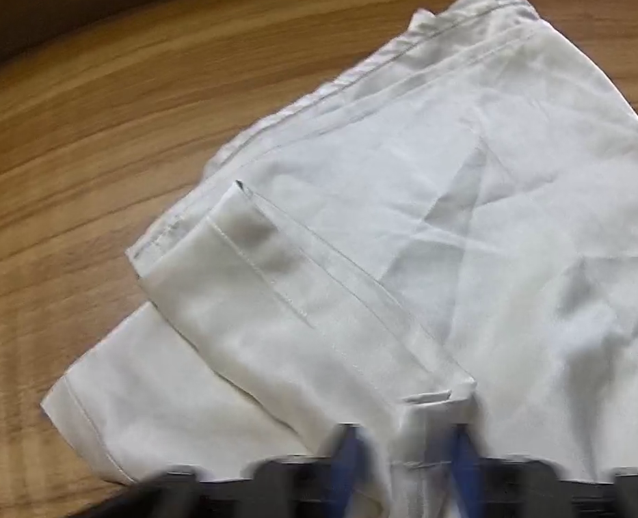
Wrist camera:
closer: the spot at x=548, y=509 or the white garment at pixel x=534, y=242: The spot at x=548, y=509
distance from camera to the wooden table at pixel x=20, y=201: 27.6 centimetres
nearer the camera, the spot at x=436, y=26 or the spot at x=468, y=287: The spot at x=468, y=287
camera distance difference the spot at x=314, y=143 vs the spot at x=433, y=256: 4.5 centimetres
